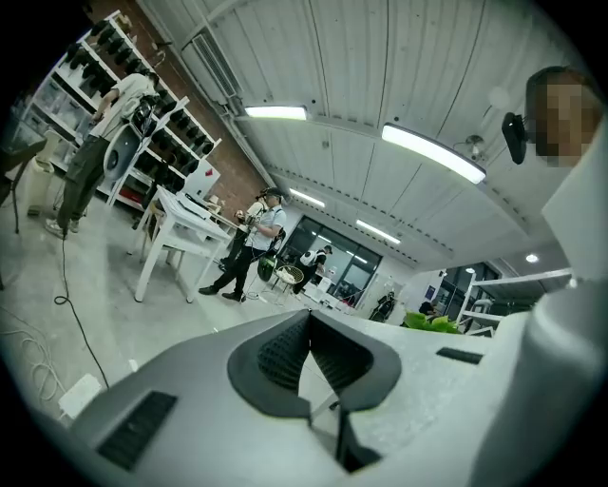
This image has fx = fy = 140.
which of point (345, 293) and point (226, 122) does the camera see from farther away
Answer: point (345, 293)
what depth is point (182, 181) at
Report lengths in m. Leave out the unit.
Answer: 1.92
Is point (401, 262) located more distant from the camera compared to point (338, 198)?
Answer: Yep
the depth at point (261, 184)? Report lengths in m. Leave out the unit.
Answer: 4.34
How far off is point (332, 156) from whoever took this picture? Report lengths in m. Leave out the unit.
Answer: 2.45
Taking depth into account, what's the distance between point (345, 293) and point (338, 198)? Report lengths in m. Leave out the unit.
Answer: 2.97
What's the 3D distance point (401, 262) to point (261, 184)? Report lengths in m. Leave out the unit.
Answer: 5.29
